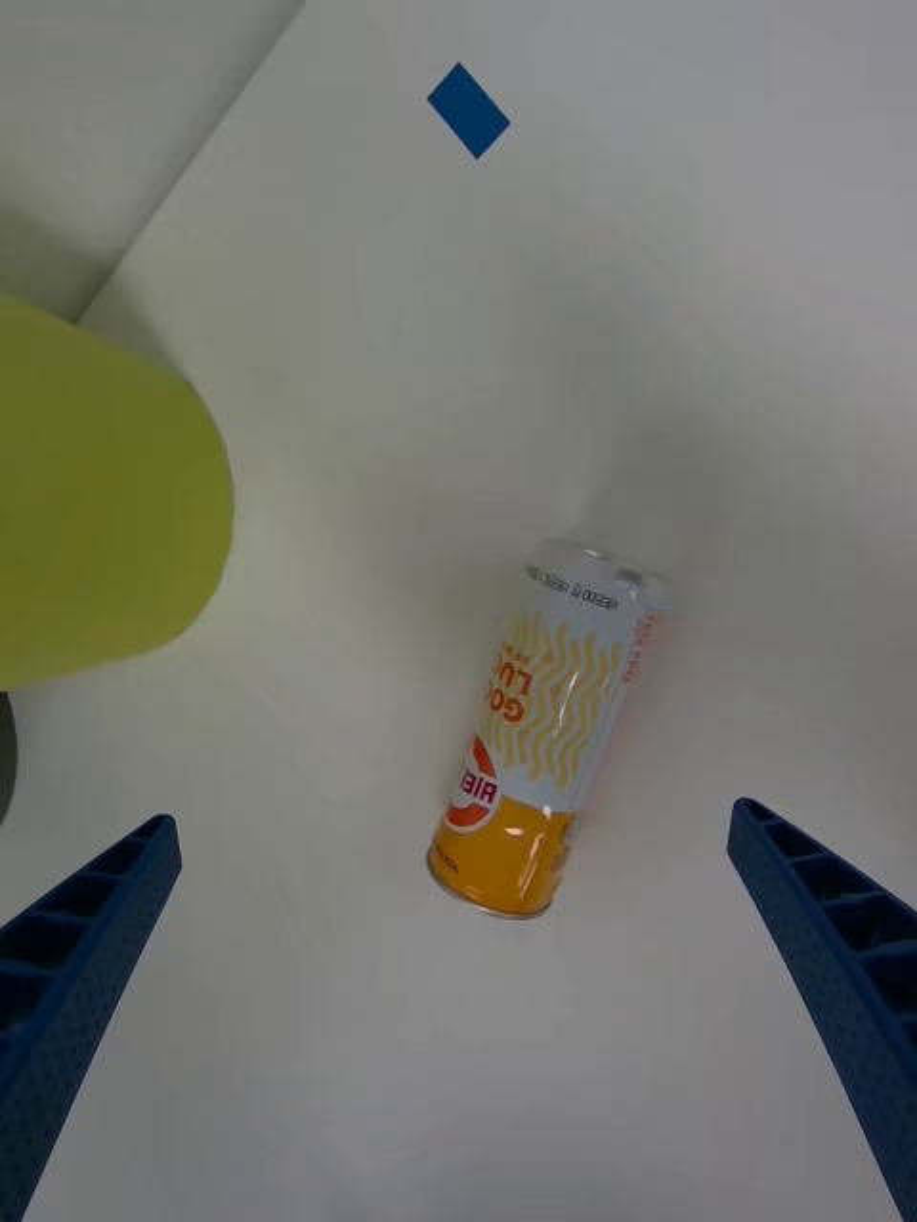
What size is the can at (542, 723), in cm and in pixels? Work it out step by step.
True size ≈ 13.2 cm
Opposite edges: (475, 906), (605, 557)
Size in the image = √((605 - 475)² + (906 - 557)²) = 372 px
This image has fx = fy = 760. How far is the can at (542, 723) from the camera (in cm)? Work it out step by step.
Depth = focal length · true size / size in the image = 760 · 13.2 / 372 = 27.0 cm
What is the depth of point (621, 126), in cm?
28.5
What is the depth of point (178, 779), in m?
0.389
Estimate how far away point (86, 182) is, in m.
0.345
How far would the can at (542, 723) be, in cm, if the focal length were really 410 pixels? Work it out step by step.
Depth = focal length · true size / size in the image = 410 · 13.2 / 372 = 14.5 cm
